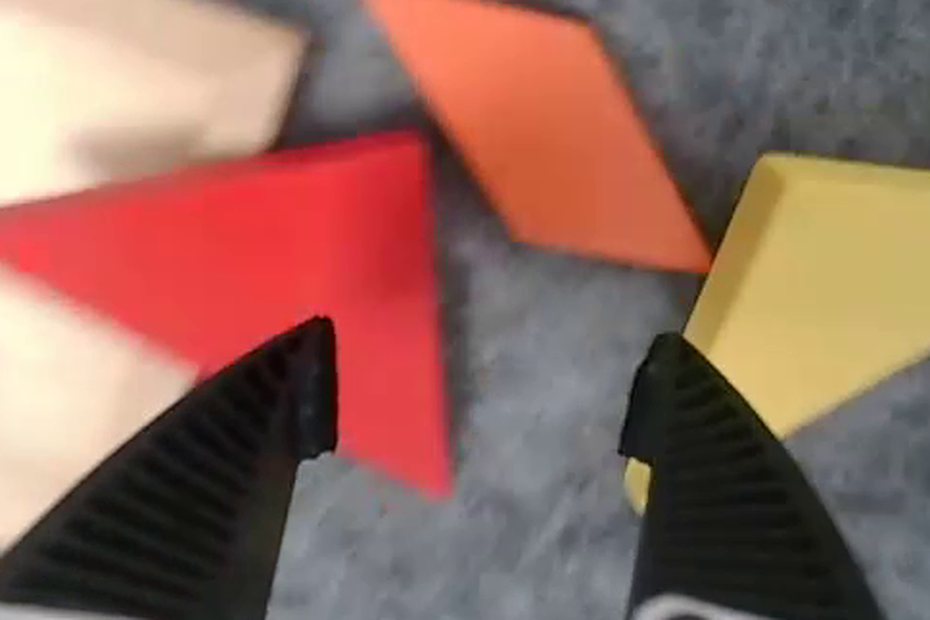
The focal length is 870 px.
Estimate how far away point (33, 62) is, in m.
0.14
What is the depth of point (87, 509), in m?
0.09
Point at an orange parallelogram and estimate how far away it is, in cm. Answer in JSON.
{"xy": [543, 125], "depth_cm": 14.2}
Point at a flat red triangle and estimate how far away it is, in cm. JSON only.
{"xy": [255, 248], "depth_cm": 13.9}
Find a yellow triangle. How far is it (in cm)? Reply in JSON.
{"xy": [837, 267], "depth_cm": 14.0}
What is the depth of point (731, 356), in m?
0.15
